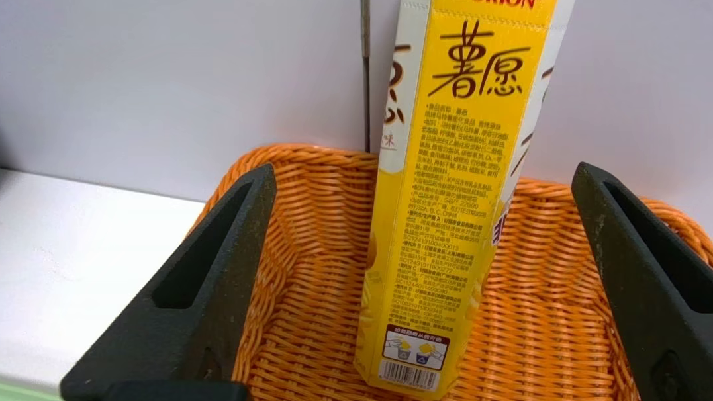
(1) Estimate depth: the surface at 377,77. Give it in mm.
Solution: About 259mm from the camera.
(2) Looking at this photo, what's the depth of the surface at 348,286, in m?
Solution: That's 0.310m.
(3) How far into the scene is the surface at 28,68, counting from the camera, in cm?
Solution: Roughly 31.4cm from the viewpoint.
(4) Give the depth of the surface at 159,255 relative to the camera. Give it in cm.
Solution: Roughly 35.4cm from the viewpoint.
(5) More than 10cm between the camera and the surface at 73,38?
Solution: Yep
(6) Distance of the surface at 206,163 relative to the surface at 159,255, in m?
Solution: They're about 0.083m apart.
